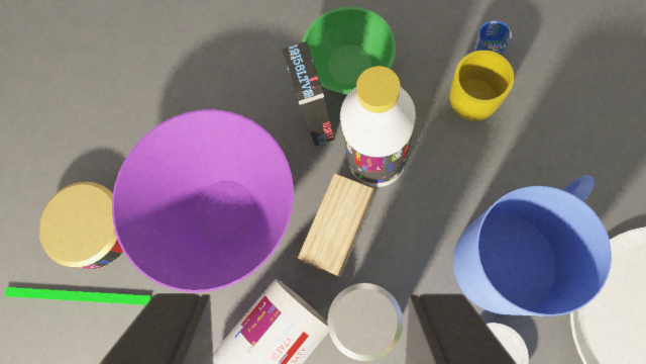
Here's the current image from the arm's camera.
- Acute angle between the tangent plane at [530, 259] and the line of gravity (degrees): 90 degrees
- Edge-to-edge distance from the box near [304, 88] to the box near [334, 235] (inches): 1.7 inches
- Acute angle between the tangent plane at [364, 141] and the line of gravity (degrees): 25 degrees
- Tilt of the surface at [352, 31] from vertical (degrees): 38 degrees
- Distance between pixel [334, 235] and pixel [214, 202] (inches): 5.4 inches
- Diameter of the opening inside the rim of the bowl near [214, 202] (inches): 6.3 inches
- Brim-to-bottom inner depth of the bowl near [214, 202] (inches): 2.9 inches
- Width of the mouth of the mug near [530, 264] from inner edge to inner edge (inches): 3.6 inches
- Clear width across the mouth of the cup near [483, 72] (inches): 1.9 inches
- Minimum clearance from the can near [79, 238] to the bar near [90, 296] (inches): 0.9 inches
